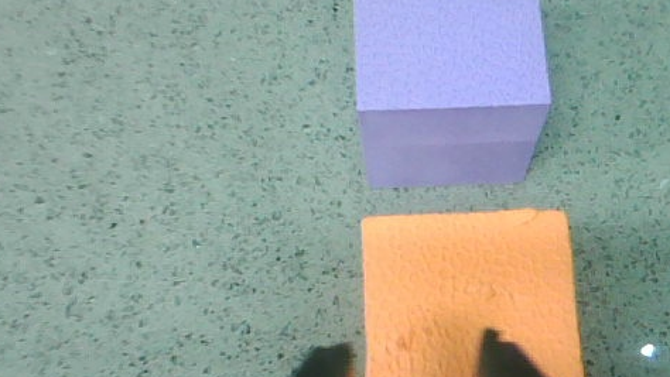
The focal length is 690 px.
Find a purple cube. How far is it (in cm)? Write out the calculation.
Position in the image: (450, 51)
Opposite edges: (357, 69), (546, 63)
Apparent size = sqrt((546 - 357)**2 + (69 - 63)**2) = 189 px
Real size ~ 6.0 cm
Distance = focal length * real size / apparent size = 690 * 6.0 / 189 = 21.9 cm
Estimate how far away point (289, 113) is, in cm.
28.1
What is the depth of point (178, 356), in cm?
24.7
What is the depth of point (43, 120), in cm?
28.0
